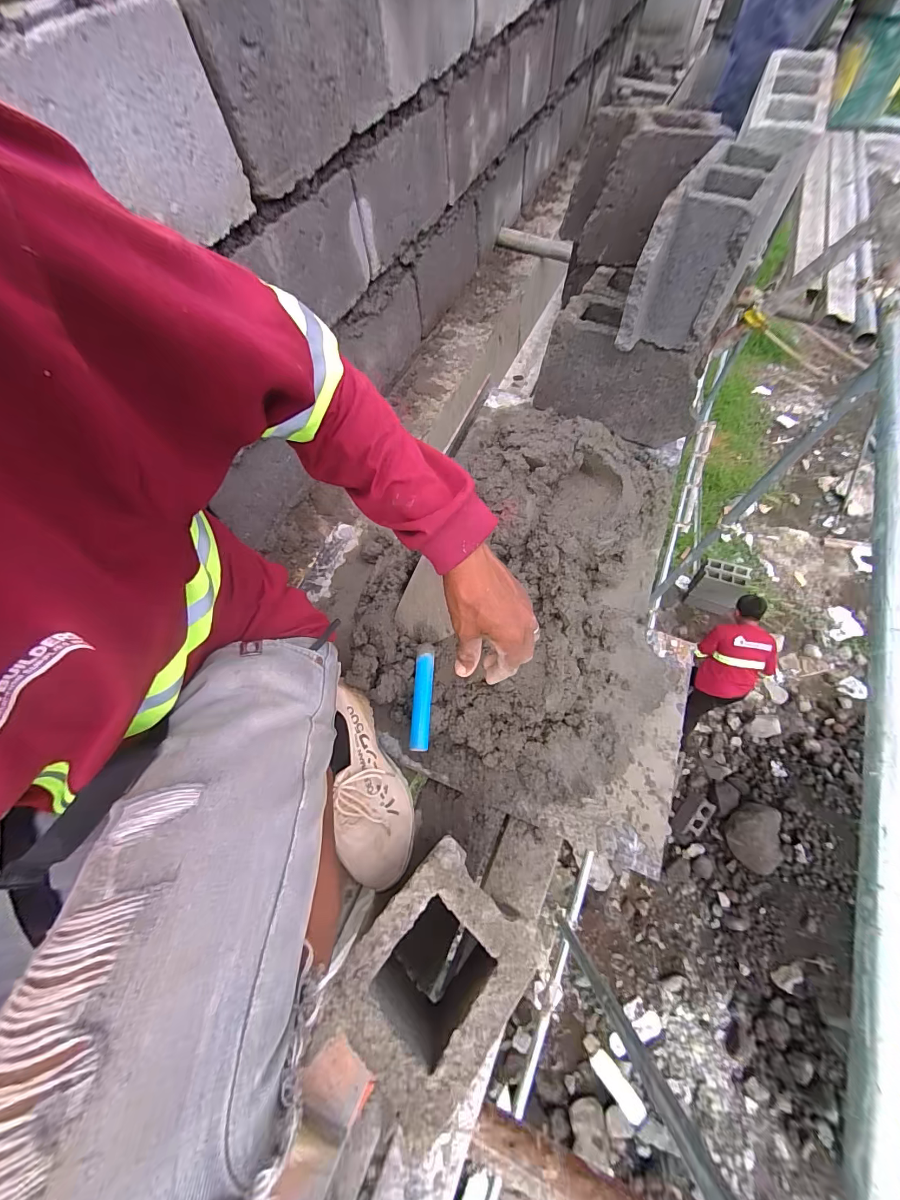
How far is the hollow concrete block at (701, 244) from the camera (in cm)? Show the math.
Edge pixels: (751, 144), (627, 351)
Real size ≈ 39.5 cm
Apparent size = √((751 - 627)² + (351 - 144)²) = 241 px
Focal length ≈ 400 px
Distance from the camera = focal length × real size / apparent size = 400 × 39.5 / 241 = 65.6 cm
